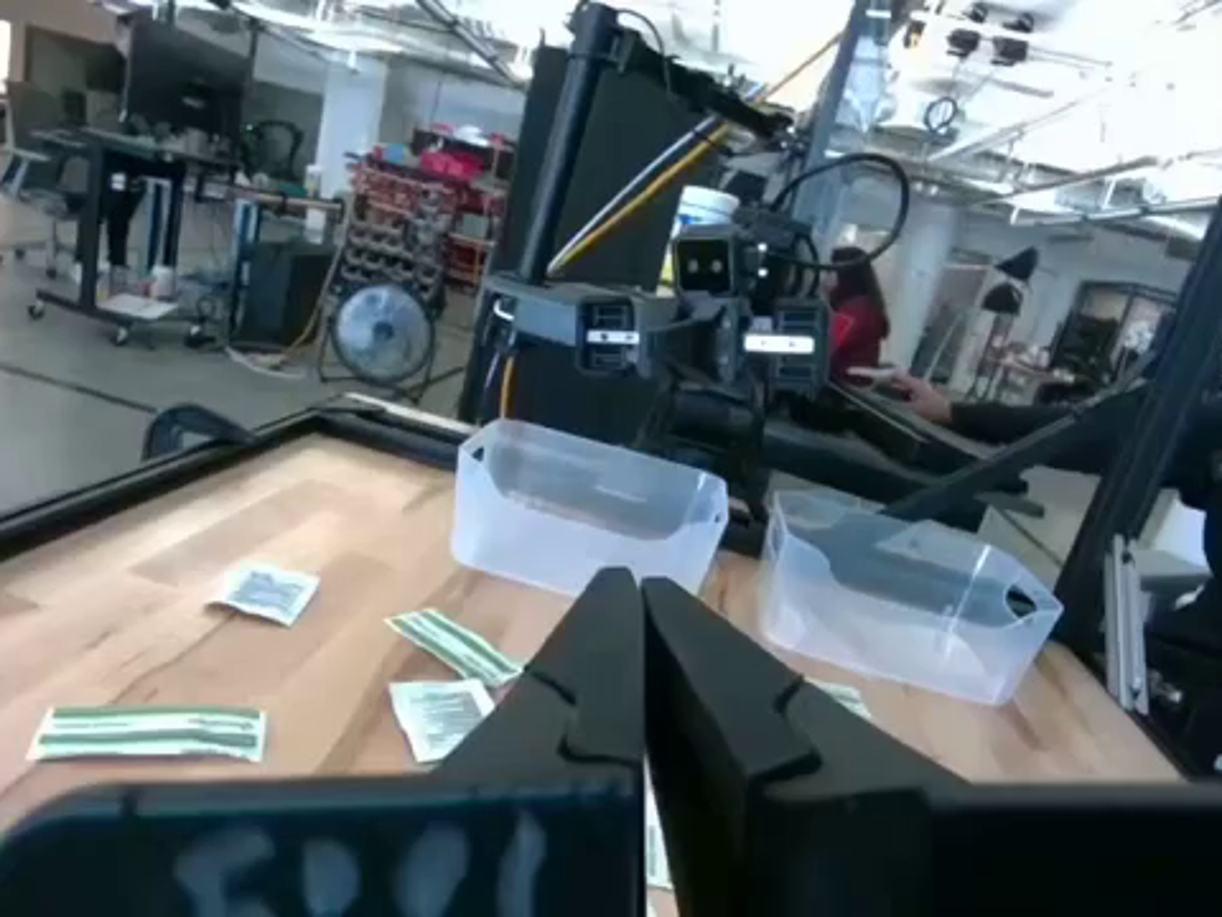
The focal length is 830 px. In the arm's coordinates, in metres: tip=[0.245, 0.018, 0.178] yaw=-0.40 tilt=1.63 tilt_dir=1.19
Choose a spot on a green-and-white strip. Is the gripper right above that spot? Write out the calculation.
Green-and-white strip: pixel (154, 729)
Going straight down, the gripper lands: below the image
Error right in the image ≈ -0.135 m
Error up in the image ≈ 0.171 m
Image right, in the arm's axes = (cos(yaw), sin(yaw)) = (cos(-0.40), sin(-0.40)) = (0.921, -0.389)
Image up, in the arm's axes = (-sin(yaw), cos(yaw)) = (0.389, 0.921)
Move = error right · image right + error up · image up = -0.135 · (0.921, -0.389) + 0.171 · (0.389, 0.921) = (-0.058, 0.210) m
Goal = tip + move = (0.245, 0.018) + (-0.058, 0.210) = (0.187, 0.228) m
Length of the move = √((-0.058)² + 0.210²) = 0.218 m
Lined up (within 0.02 m)? 0.218 ≥ 0.02, so no
